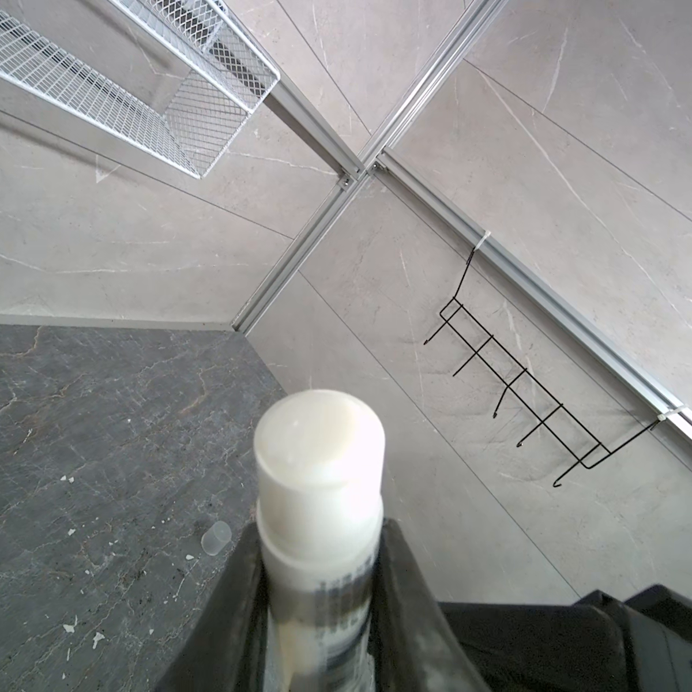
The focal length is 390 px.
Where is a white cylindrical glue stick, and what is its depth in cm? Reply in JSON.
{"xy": [321, 433], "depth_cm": 6.6}
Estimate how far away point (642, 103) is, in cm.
61.1
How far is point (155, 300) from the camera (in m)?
0.682
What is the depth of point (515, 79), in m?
0.695
